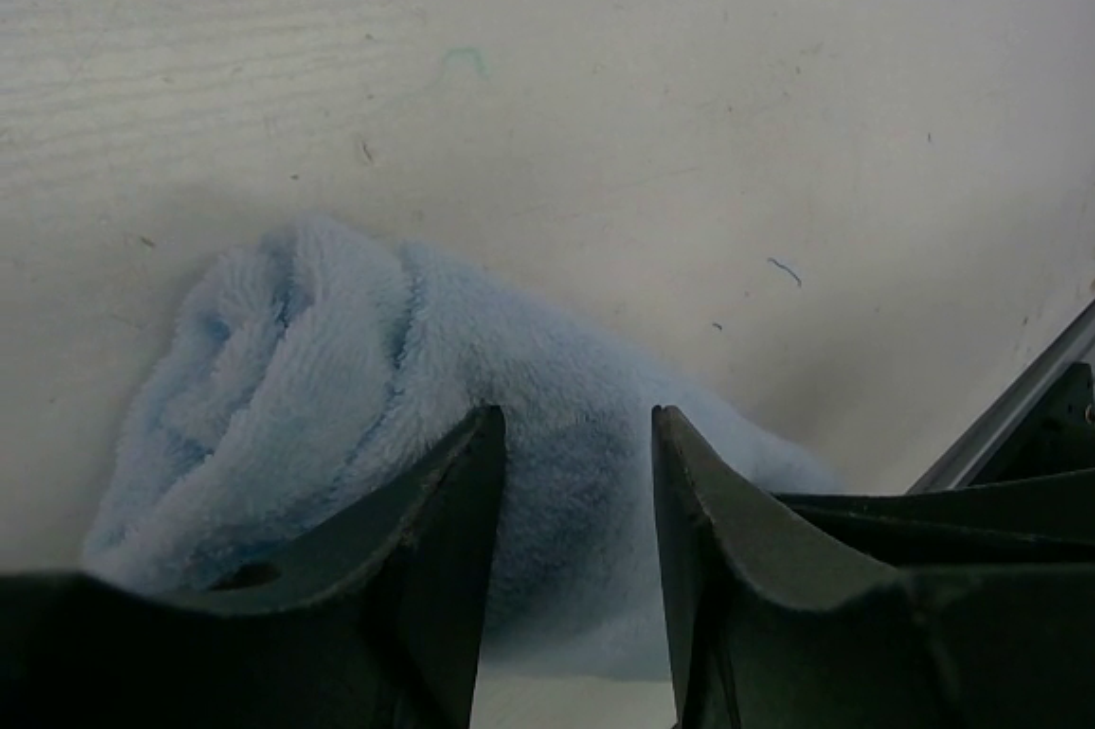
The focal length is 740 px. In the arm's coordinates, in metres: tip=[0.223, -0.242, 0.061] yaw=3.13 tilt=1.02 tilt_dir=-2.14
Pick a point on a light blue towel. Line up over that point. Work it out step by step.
Light blue towel: pixel (330, 351)
Going straight down, the gripper lands at: (562, 414)
Error right in the picture ≈ -0.042 m
Error up in the picture ≈ 0.015 m
Picture right, in the arm's axes = (cos(yaw), sin(yaw)) = (cos(3.13), sin(3.13)) = (-1.000, 0.012)
Picture up, in the arm's axes = (-sin(yaw), cos(yaw)) = (-0.012, -1.000)
Move = error right × picture right + error up × picture up = -0.042 × (-1.000, 0.012) + 0.015 × (-0.012, -1.000) = (0.042, -0.016) m
Goal = tip + move = (0.223, -0.242) + (0.042, -0.016) = (0.265, -0.258) m
Length of the move = √(0.042² + (-0.016)²) = 0.045 m
Lined up before the move (within 0.02 m)? 0.045 ≥ 0.02, so no
